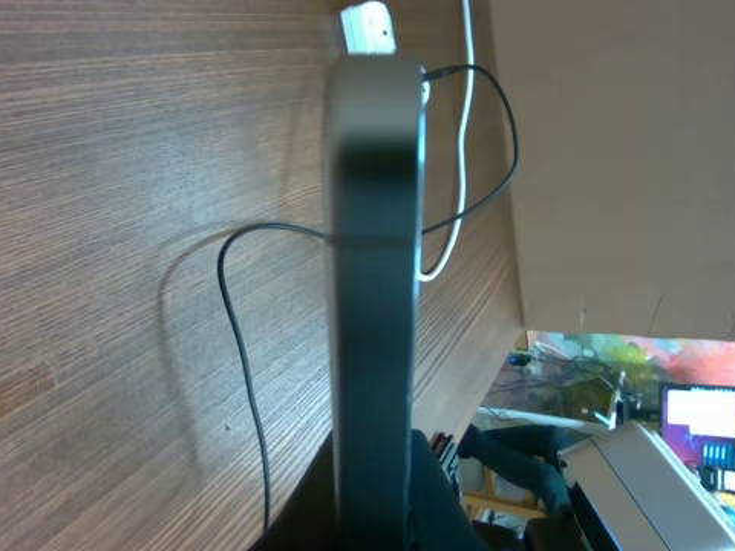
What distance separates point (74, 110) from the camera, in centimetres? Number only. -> 27.2
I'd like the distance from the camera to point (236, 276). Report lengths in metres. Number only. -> 0.367
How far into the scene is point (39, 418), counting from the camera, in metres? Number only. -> 0.260
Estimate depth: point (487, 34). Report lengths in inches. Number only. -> 30.0
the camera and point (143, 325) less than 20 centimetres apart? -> no
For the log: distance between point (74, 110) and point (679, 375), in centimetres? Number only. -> 239.8
